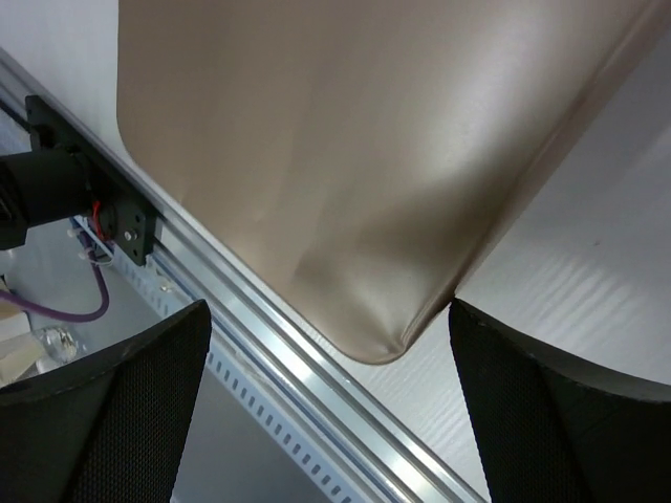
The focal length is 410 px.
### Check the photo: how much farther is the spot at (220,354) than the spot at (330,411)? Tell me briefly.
63 millimetres more distance.

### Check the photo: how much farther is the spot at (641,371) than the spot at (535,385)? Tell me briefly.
74 millimetres more distance.

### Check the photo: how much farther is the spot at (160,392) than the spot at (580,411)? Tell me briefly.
35 millimetres more distance.

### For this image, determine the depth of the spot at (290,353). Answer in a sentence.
It's about 296 millimetres away.

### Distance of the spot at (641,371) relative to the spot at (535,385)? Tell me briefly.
Roughly 110 millimetres in a straight line.

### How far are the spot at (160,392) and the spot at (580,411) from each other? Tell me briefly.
Approximately 96 millimetres.

